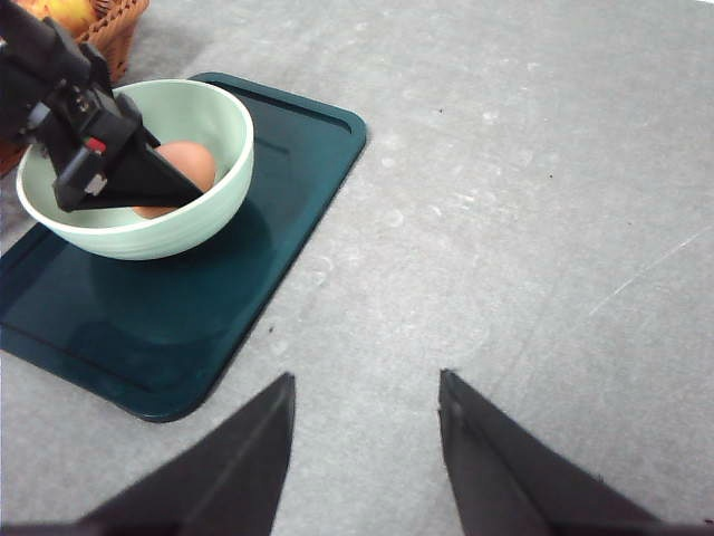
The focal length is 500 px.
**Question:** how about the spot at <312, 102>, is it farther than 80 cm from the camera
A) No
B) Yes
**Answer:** A

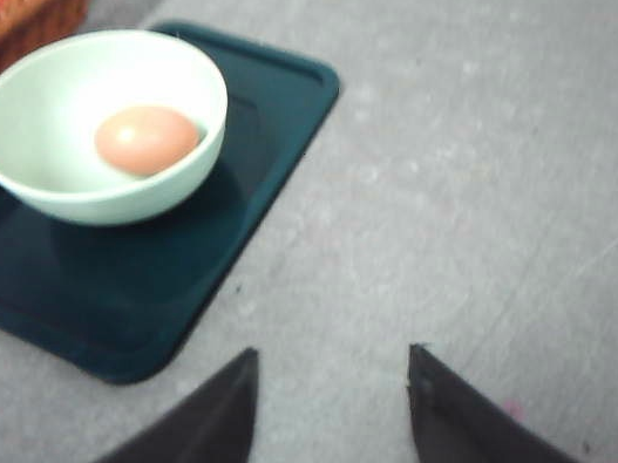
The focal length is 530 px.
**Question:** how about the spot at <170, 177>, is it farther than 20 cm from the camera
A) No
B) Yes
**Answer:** B

